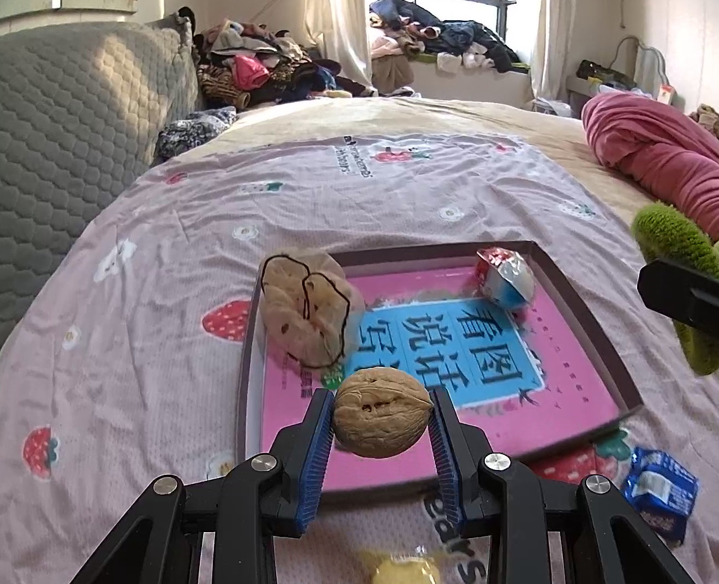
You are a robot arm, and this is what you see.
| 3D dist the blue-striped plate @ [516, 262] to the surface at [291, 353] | not visible |
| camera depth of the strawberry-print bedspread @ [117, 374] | 262 mm |
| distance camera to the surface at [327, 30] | 1770 mm |
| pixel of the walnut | [381, 412] |
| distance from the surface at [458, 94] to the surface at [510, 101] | 477 mm |
